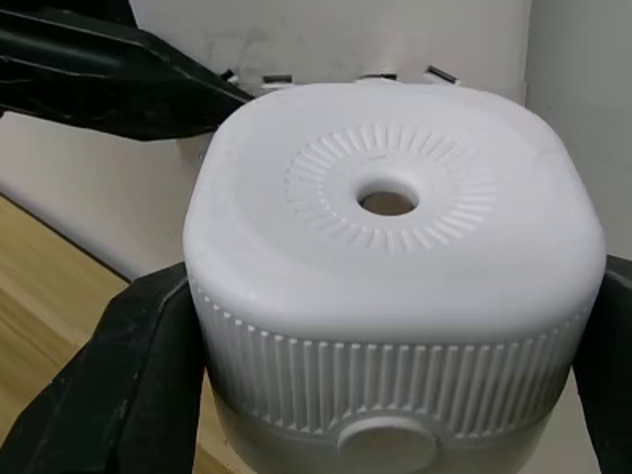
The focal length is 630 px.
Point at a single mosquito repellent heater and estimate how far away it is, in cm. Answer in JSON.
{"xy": [394, 260], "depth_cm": 7.5}
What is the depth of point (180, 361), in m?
0.078
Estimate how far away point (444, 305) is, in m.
0.070
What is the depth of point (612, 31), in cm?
14.5
